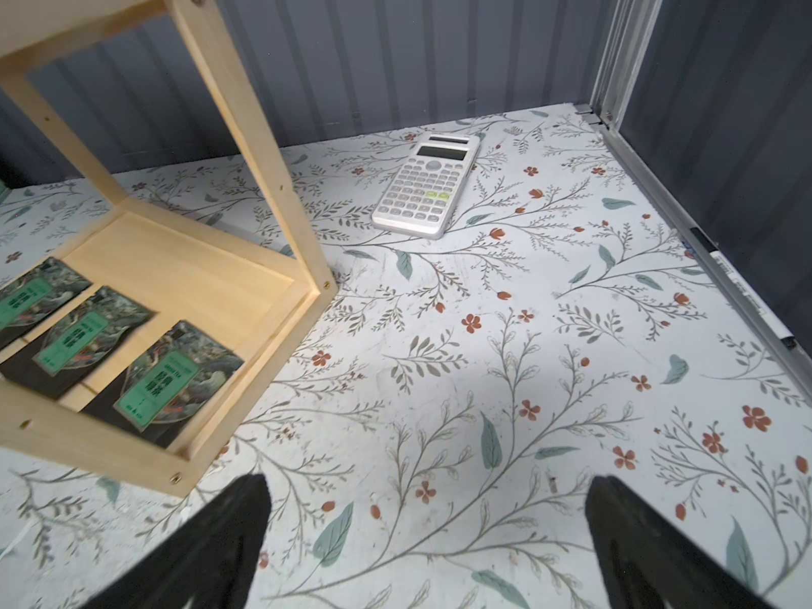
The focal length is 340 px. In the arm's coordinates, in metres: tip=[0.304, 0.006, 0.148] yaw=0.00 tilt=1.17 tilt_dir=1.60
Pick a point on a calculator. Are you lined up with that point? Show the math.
Calculator: at (416, 204)
Going straight down, the gripper lands at: (450, 553)
Gap right in the picture: about -0.027 m
Gap up in the picture: about 0.290 m
Picture right, in the arm's axes = (cos(yaw), sin(yaw)) = (cos(0.00), sin(0.00)) = (1.000, 0.000)
Picture up, in the arm's axes = (-sin(yaw), cos(yaw)) = (0.000, 1.000)
Move = gap right * picture right + gap up * picture up = -0.027 * (1.000, 0.000) + 0.290 * (0.000, 1.000) = (-0.027, 0.290) m
Target = tip + move = (0.304, 0.006) + (-0.027, 0.290) = (0.277, 0.296) m
Distance to move = sqrt((-0.027)^2 + 0.290^2) = 0.291 m
Lined up (within 0.02 m)? 0.291 >= 0.02, so no
